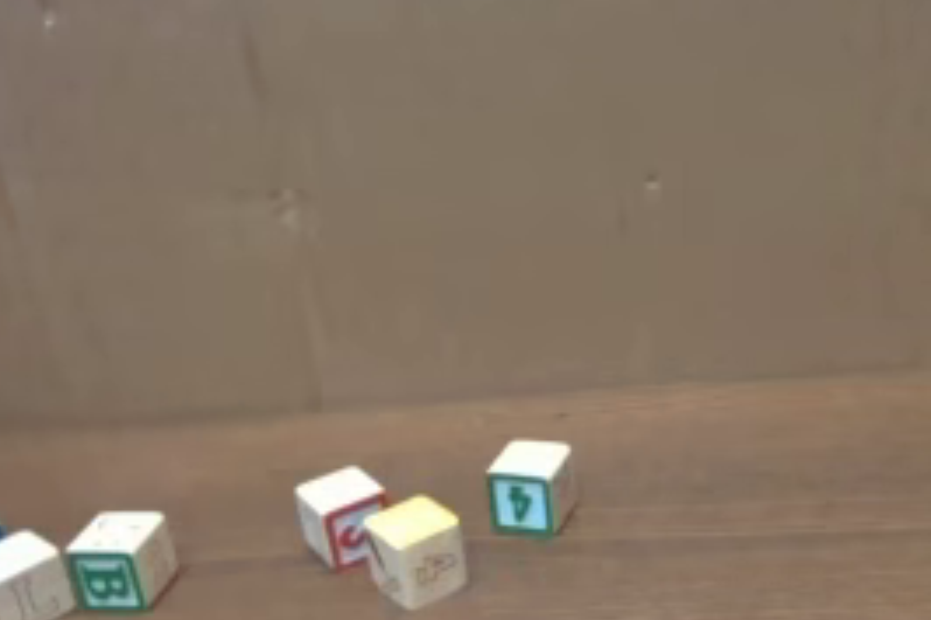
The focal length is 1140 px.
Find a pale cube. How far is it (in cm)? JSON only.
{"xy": [341, 495], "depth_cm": 47.7}
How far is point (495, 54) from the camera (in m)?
0.56
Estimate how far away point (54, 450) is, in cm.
62.5
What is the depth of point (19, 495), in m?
0.57
